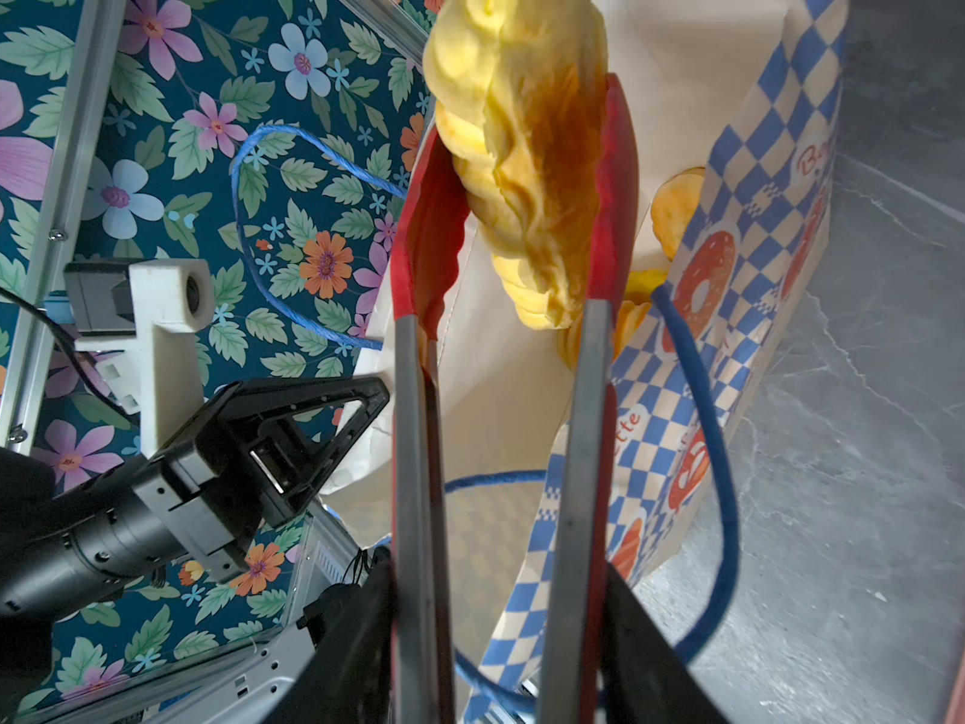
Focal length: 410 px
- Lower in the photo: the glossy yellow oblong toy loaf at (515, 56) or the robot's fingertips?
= the robot's fingertips
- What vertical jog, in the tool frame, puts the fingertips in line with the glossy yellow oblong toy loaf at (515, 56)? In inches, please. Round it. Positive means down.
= -4
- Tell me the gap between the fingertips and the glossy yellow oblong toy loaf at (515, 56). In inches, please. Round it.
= 5
